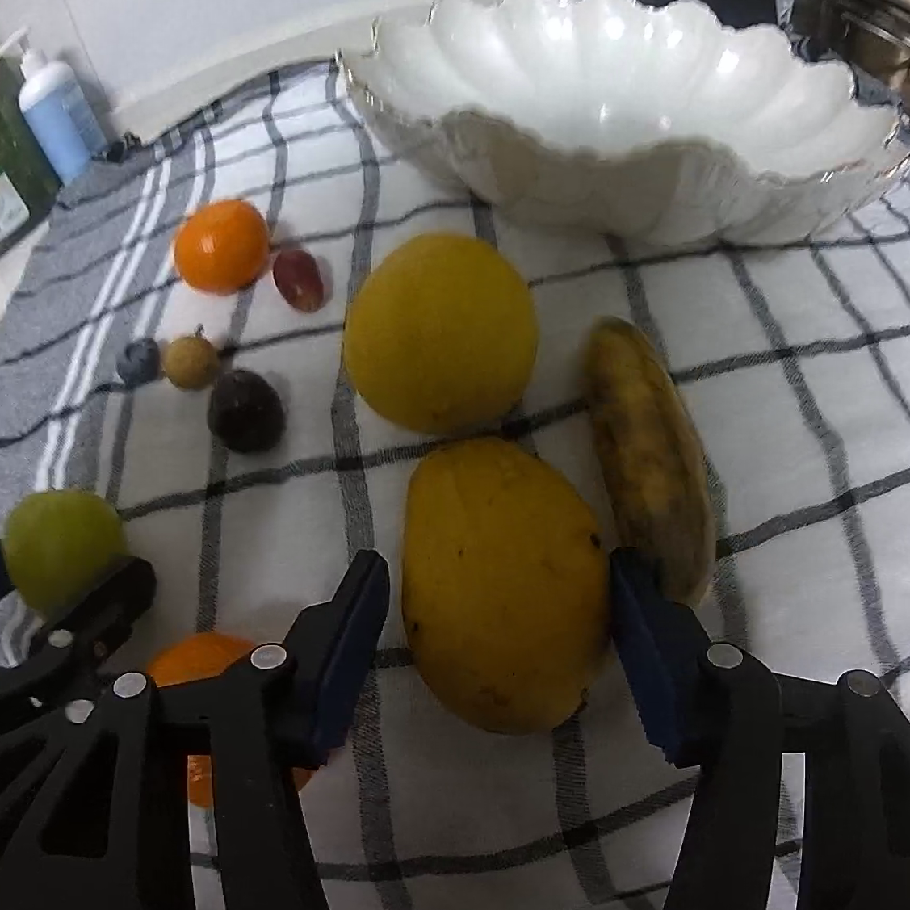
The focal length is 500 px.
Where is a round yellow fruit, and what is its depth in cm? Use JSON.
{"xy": [436, 333], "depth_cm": 11.8}
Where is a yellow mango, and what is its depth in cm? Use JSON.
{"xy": [505, 583], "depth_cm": 9.6}
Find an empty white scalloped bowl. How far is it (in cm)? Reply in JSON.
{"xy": [646, 195], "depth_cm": 13.8}
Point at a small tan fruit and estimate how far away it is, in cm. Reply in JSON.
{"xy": [190, 359], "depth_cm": 16.0}
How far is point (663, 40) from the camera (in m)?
0.253
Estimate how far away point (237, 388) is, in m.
0.145
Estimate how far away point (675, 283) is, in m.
0.184
